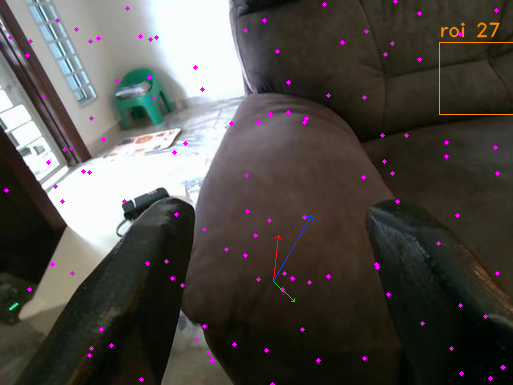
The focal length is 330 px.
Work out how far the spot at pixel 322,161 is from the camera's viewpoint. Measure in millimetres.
420 millimeters.
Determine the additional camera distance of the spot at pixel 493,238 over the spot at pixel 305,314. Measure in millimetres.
130 millimeters.
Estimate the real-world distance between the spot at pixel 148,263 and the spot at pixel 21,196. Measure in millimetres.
958 millimeters.
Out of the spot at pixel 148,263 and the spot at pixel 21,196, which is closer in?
The spot at pixel 148,263.
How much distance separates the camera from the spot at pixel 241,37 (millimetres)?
759 millimeters.
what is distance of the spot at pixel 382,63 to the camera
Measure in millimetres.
709 millimeters.
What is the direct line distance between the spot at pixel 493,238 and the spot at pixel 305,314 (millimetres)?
293 millimeters.
